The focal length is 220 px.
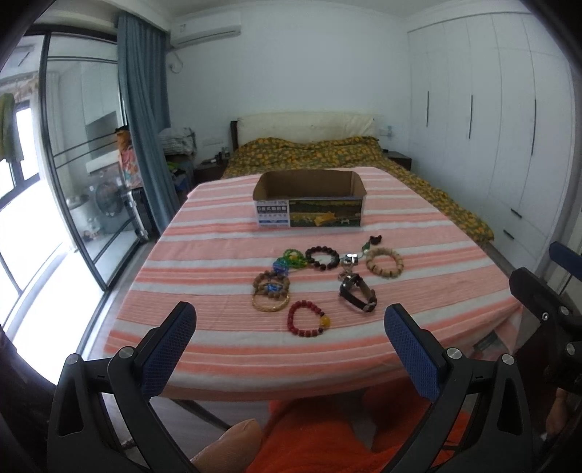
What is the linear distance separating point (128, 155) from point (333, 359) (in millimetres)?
2133

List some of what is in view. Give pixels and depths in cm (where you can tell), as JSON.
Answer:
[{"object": "orange-and-white striped cloth", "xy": [226, 251], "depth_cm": 51.6}, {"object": "green beaded string", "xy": [291, 258]}, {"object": "dark-strapped wristwatch", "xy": [357, 292], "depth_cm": 38.9}, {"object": "pale wooden-bead bracelet", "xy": [385, 264]}, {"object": "yellow bead", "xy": [325, 322], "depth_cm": 33.1}]

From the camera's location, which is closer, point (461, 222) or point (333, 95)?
point (461, 222)

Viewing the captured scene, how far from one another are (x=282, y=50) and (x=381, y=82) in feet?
4.304

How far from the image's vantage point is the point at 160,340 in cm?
7.5

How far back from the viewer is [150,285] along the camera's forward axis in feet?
1.383

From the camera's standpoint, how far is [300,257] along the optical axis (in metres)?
0.475

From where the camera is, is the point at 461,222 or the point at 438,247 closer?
the point at 438,247

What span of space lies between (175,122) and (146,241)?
61.97 inches

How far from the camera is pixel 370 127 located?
241.5 centimetres

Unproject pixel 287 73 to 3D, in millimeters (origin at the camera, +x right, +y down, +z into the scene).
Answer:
(-11, -1989, 2125)

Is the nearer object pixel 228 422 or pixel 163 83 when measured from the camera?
pixel 228 422

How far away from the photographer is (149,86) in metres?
1.635

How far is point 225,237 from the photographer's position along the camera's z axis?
1.873 feet

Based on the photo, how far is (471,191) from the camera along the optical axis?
66.56 inches

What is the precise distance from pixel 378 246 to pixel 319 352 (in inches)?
11.96

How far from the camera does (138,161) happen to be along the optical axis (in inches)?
60.07

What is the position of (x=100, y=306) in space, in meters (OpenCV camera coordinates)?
(-1.459, 0.508, 1.225)
